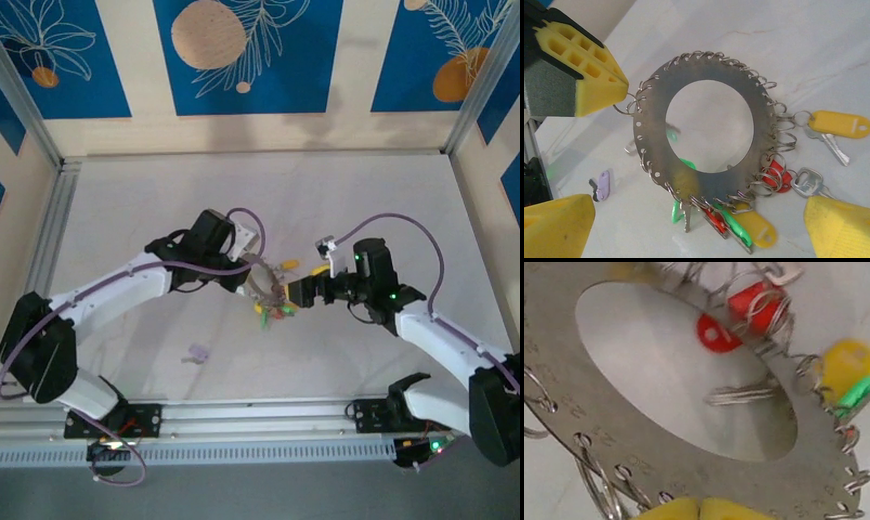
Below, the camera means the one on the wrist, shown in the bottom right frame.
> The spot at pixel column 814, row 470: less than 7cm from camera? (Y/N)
N
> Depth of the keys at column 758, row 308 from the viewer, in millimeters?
233
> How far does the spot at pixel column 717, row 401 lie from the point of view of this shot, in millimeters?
229
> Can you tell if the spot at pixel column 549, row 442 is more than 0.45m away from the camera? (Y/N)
N
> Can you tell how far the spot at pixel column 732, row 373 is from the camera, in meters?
0.231
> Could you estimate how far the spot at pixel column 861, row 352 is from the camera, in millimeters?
242
